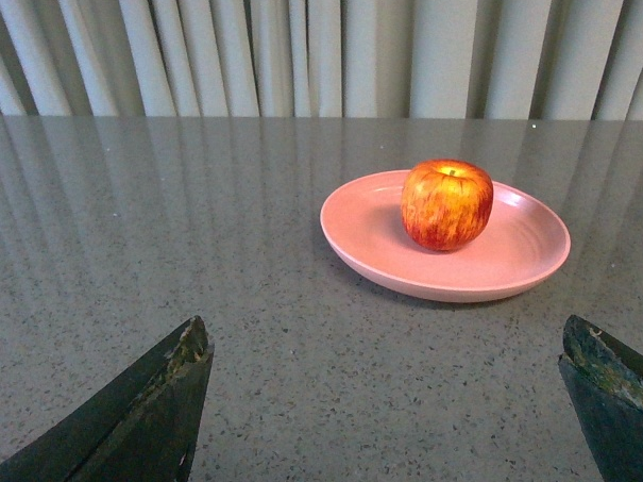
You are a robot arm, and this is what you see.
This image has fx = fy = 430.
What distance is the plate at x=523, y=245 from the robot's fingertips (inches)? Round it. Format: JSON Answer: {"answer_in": 11}
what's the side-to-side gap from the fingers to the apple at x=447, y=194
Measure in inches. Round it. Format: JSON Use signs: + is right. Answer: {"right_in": 3}
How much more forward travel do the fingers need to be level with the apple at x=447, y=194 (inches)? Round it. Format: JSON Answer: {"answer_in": 8}
